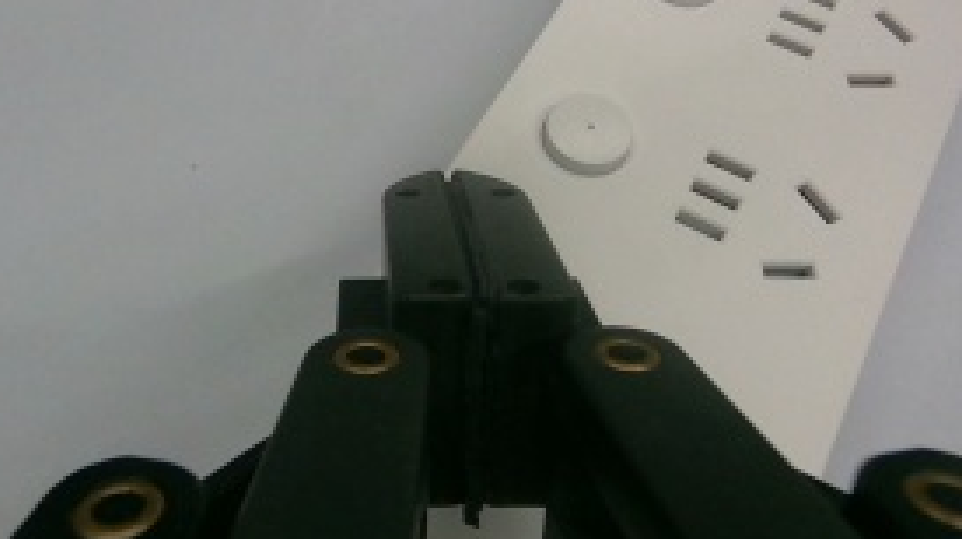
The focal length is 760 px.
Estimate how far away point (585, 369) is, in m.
0.075
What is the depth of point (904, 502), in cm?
6.1
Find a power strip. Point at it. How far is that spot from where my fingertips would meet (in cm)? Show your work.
Where the fingertips would meet: pixel (462, 286), depth ≈ 11.2 cm
Power strip: pixel (736, 117), depth ≈ 12.9 cm
Forward = object depth - fingertip depth = 12.9 - 11.2 = 1.7 cm
Right of the fingertips ≈ 4.8 cm
Down from the fingertips ≈ -2.9 cm
Straight-line distance = √(forward² + right² + down²) = √(1.7² + 4.8² + (-2.9)²) = 5.9 cm
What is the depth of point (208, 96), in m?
0.172
